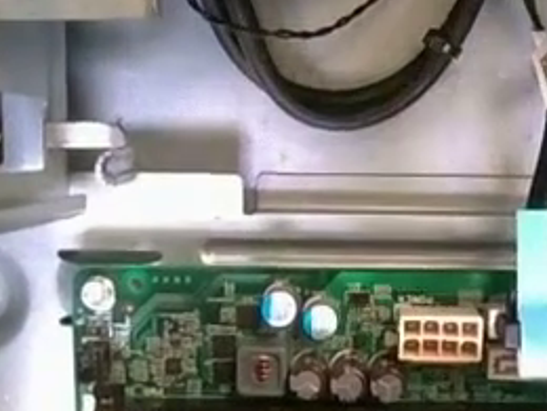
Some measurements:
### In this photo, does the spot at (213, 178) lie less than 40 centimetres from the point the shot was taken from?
yes

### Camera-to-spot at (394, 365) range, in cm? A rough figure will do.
roughly 19 centimetres

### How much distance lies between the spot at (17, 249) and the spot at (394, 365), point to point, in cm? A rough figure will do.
roughly 10 centimetres

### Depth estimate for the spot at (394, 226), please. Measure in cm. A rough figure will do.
roughly 20 centimetres

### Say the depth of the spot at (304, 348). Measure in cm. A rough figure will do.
roughly 19 centimetres

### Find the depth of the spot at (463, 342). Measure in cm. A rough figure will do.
roughly 18 centimetres

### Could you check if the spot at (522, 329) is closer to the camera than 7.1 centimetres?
no

